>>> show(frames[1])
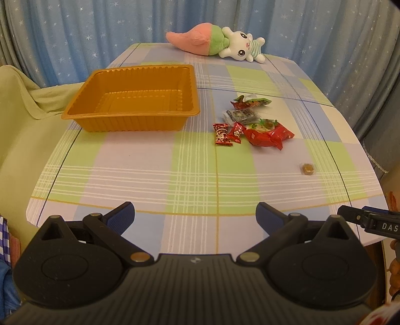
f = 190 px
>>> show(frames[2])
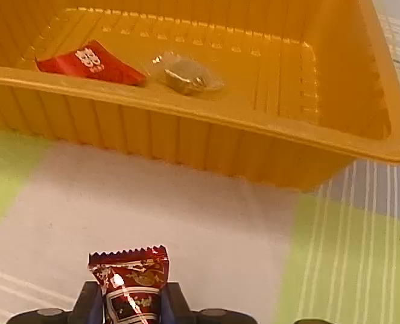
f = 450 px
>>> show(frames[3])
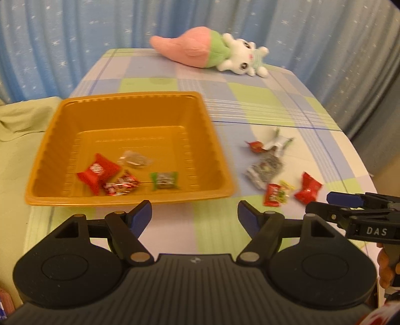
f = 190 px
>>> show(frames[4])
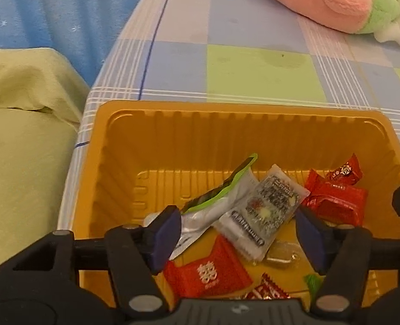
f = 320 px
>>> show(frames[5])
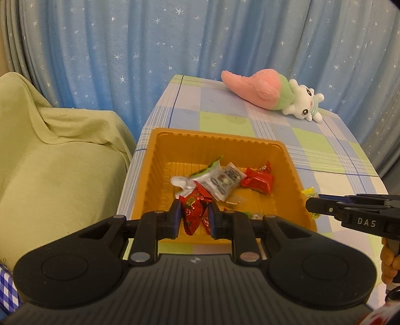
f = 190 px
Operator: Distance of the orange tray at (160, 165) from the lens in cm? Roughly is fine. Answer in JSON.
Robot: {"value_cm": 34}
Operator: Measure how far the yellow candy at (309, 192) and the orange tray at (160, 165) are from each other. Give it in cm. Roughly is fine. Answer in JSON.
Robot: {"value_cm": 27}
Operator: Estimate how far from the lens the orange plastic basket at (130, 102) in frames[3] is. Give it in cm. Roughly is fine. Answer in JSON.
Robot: {"value_cm": 31}
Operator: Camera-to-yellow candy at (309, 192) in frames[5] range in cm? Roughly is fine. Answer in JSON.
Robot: {"value_cm": 27}
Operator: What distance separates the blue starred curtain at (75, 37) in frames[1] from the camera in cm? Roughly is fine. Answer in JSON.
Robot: {"value_cm": 72}
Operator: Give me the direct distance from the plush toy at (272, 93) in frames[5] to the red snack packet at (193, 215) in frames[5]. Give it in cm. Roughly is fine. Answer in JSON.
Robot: {"value_cm": 49}
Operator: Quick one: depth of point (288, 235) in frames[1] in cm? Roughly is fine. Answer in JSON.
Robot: {"value_cm": 7}
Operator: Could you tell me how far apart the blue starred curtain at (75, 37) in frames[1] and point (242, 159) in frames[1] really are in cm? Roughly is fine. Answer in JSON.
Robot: {"value_cm": 110}
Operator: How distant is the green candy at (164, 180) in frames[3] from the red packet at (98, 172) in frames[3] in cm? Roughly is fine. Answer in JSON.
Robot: {"value_cm": 10}
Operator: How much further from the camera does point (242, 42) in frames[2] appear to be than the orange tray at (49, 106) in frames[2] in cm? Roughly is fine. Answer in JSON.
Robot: {"value_cm": 13}
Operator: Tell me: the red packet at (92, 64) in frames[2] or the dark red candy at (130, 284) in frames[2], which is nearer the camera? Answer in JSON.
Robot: {"value": "dark red candy"}
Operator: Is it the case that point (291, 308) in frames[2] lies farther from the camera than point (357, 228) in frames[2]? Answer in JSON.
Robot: {"value": false}
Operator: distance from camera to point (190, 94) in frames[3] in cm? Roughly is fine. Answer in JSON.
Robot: {"value_cm": 33}
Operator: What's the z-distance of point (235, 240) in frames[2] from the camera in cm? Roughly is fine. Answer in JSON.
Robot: {"value_cm": 23}
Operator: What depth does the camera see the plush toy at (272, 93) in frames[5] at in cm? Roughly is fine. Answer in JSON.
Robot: {"value_cm": 50}
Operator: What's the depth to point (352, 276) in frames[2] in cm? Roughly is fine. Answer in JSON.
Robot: {"value_cm": 22}
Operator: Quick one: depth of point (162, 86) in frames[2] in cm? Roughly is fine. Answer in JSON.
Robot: {"value_cm": 30}
